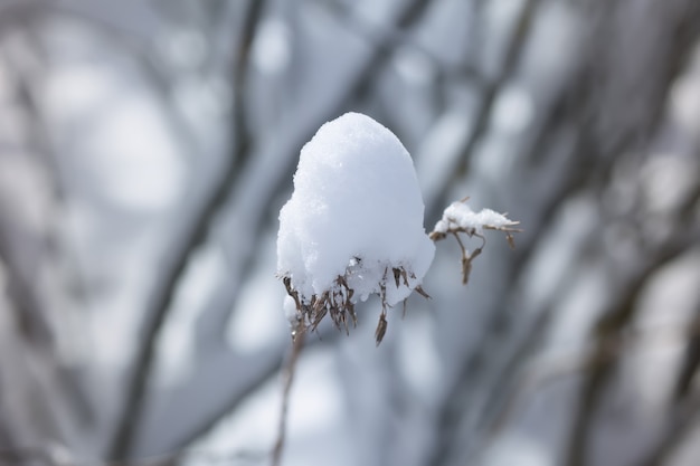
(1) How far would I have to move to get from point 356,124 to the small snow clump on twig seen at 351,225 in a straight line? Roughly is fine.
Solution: approx. 0.03 m
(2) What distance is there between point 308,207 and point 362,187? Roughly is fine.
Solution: approx. 0.02 m
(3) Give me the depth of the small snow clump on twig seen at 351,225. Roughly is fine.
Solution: approx. 0.28 m
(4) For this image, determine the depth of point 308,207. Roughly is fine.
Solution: approx. 0.29 m
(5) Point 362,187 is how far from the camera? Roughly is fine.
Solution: approx. 0.28 m
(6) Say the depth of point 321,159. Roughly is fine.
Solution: approx. 0.29 m
